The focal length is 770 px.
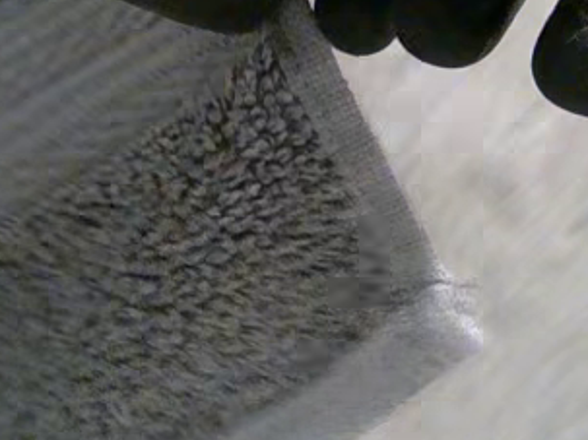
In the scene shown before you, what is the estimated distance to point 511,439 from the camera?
0.553 m

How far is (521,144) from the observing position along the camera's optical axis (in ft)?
1.866

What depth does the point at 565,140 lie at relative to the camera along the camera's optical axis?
1.864 feet

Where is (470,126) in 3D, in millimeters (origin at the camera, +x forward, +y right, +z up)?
(571, 135, 71)

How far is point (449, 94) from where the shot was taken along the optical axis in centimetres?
57.4

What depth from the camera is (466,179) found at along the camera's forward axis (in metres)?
0.568

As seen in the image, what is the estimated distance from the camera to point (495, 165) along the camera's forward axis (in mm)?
568

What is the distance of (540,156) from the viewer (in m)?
0.568

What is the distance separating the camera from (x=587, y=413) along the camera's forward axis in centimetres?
55.2

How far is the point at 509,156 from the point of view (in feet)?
1.865
